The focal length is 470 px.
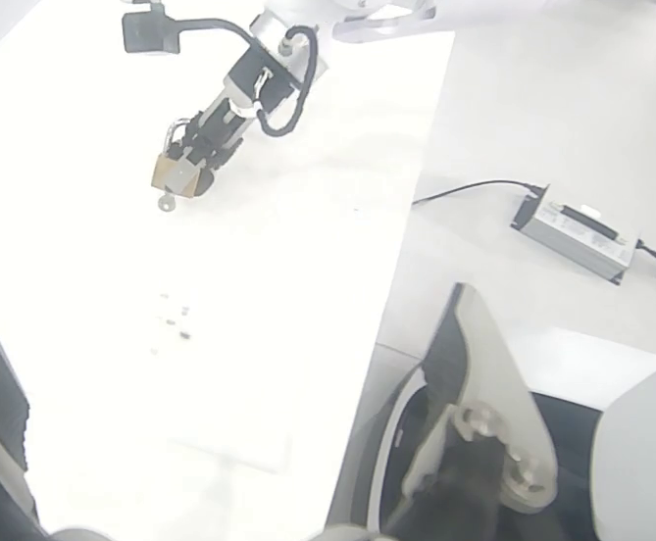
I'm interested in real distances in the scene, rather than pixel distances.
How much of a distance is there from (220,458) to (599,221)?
4.042 ft

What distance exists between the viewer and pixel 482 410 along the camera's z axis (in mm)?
96

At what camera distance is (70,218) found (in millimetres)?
454

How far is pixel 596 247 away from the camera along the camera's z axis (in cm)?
126.8

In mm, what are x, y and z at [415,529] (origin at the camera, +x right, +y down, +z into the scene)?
(13, 38, 73)

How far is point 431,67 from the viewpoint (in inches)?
26.21

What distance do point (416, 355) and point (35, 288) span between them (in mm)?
869

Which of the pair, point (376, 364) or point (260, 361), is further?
point (376, 364)

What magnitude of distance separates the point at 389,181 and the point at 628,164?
1.298 m

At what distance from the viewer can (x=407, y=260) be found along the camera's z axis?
1246mm

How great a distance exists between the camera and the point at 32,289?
411mm

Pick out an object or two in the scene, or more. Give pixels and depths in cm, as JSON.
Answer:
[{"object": "brass lock", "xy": [174, 177], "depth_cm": 43.3}]

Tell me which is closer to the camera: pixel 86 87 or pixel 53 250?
pixel 53 250

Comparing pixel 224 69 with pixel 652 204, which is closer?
pixel 224 69

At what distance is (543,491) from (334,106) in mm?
569

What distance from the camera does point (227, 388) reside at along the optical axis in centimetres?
40.8

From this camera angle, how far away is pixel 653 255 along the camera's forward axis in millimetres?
1353

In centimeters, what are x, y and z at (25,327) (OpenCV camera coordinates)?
(-27.9, 5.5, 39.2)
